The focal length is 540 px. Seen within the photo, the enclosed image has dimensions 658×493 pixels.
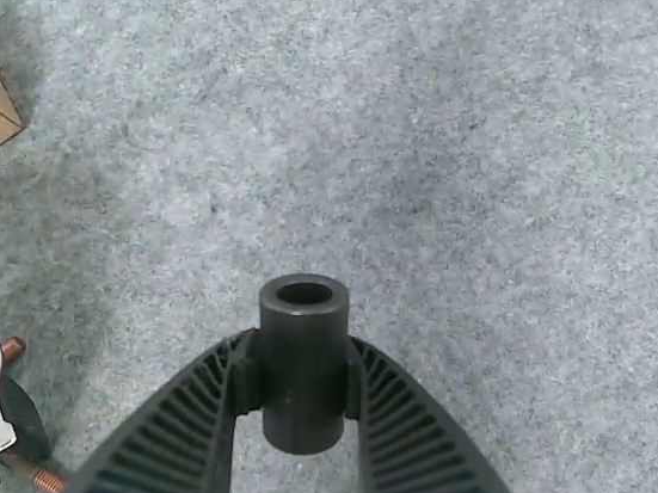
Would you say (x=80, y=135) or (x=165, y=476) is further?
(x=80, y=135)

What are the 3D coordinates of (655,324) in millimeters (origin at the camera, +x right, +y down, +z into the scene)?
(156, 37, 256)

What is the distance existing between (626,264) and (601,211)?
1.13 inches

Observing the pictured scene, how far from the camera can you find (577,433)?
0.248m

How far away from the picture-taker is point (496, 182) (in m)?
0.281

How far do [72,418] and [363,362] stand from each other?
0.218 metres

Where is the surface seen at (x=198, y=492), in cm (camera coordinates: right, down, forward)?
(-2.0, 3.7, 8.1)

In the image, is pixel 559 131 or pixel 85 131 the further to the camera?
pixel 85 131

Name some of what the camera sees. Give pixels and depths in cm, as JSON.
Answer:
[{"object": "black sleeve", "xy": [305, 361], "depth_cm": 11.4}]

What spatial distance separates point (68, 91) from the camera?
32.0 cm

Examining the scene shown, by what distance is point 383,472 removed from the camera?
3.41 inches

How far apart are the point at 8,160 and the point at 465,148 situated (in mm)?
257

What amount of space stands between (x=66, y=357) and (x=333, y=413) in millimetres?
214

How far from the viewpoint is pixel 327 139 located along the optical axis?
29.6 centimetres

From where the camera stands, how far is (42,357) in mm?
283

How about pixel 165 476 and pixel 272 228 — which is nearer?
pixel 165 476

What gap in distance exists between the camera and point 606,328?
25.8 centimetres

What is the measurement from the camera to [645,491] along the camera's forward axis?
240 millimetres
